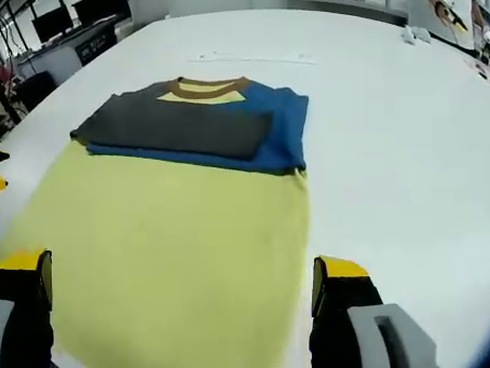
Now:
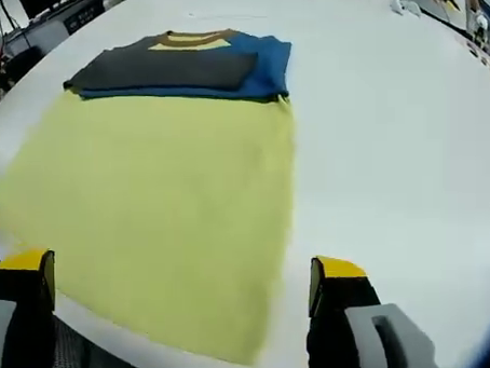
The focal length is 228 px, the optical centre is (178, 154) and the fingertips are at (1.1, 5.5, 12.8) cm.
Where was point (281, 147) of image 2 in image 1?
[295, 233]
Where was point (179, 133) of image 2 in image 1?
[189, 210]
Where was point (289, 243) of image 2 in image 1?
[294, 326]
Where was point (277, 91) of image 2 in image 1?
[294, 164]
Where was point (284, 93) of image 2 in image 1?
[301, 166]
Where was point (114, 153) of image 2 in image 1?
[122, 226]
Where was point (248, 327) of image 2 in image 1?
out of view
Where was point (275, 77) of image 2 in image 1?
[292, 144]
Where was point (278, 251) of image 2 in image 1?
[284, 336]
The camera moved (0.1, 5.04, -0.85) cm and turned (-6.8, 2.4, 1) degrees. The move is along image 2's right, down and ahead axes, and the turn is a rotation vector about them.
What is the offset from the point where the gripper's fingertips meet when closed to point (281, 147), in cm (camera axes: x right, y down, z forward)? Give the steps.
Same point in image 1: (295, 233)
Lens distortion: too large to triangulate
Depth ≈ 19.0 cm
Right of the camera ≈ 9.2 cm
Down from the camera ≈ -0.6 cm
Offset = (right, down, depth) - fingertips = (9.2, -0.6, 19.0) - (1.1, 5.5, 12.8) = (8.1, -6.1, 6.2) cm
Between the fingers? no
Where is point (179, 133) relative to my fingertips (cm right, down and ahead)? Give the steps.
Same point in image 1: (189, 210)
Lens distortion: small
Corrected for the turn = (189, 210) rotated by (6.8, -2.4, -1) degrees = (180, 182)
Parallax in y = 182 - 133 = 49 px
Pixels from centre = 182 - 154 = 28 px
Depth = (focal length · move down - pixels from centre · move ahead) / parallax = (228 · 5.04 - 28 · (-0.85)) / 49 = (1149.12 - (-23.8)) / 49 = 1172.92 / 49 = 23.9 cm
Right of the camera = (x - centre x) · depth / focal length = (179 - 178) · 23.9 / 228 = 0.1 cm
Down from the camera = (y - centre y) · depth / focal length = (133 - 154) · 23.9 / 228 = -2.2 cm
Offset = (right, down, depth) - fingertips = (0.1, -2.2, 23.9) - (1.1, 5.5, 12.8) = (-1.0, -7.7, 11.1) cm
Between the fingers? no
